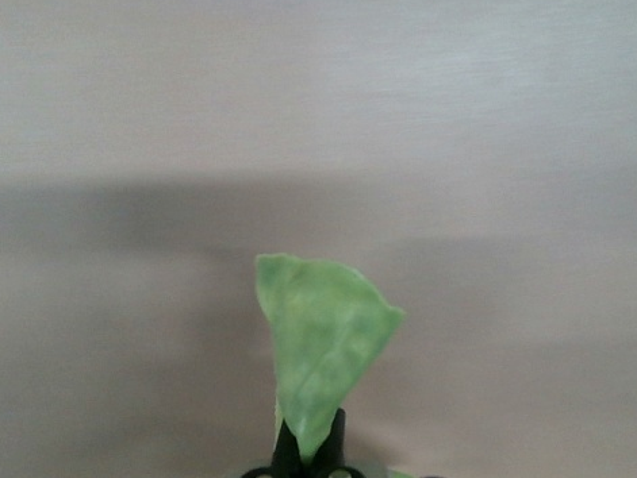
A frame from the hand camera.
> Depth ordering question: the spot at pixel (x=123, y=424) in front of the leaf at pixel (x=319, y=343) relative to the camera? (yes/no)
No
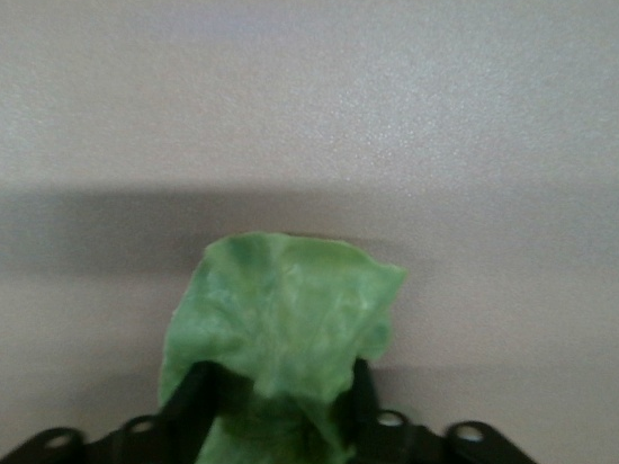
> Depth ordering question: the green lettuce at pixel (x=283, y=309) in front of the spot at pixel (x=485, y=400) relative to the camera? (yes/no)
Yes
